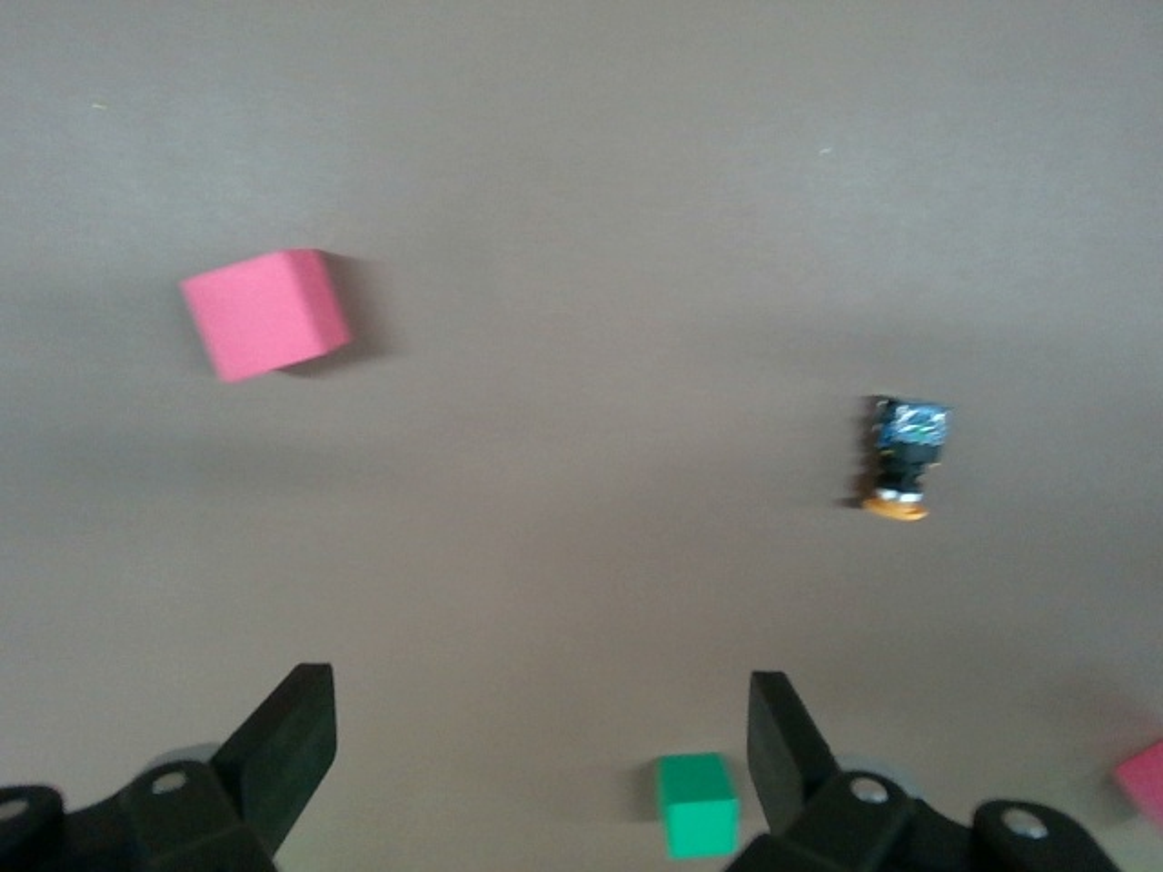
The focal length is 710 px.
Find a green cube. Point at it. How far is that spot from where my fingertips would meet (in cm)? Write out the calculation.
Where the fingertips would meet: pixel (543, 710), depth ~ 16.4 cm
Green cube: pixel (696, 794), depth ~ 50.9 cm
Forward = object depth - fingertip depth = 50.9 - 16.4 = 34.5 cm
Right of the fingertips ~ 9.0 cm
Down from the fingertips ~ 19.3 cm
Total distance = sqrt(forward**2 + right**2 + down**2) = sqrt(34.5**2 + 9.0**2 + 19.3**2) = 40.5 cm
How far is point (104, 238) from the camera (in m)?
0.42
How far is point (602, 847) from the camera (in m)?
0.57
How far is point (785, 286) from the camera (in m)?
0.46
